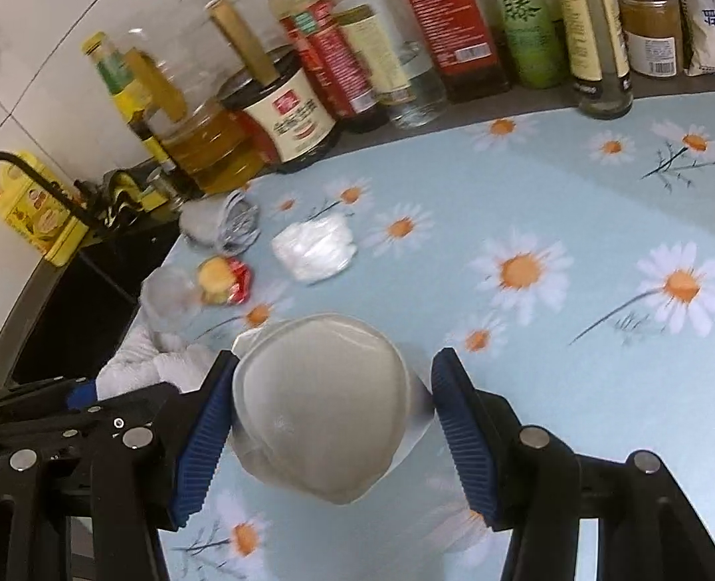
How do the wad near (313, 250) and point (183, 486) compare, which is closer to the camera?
Point (183, 486), by the look of it.

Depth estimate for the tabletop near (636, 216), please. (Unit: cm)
Approximately 21.8cm.

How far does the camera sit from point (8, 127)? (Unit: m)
I'd estimate 0.583m.

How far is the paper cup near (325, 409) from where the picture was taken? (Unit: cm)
The depth is 10.4cm.

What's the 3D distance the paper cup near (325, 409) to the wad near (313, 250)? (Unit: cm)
approx 19.1cm

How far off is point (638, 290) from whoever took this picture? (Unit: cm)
It's 19.5cm away.

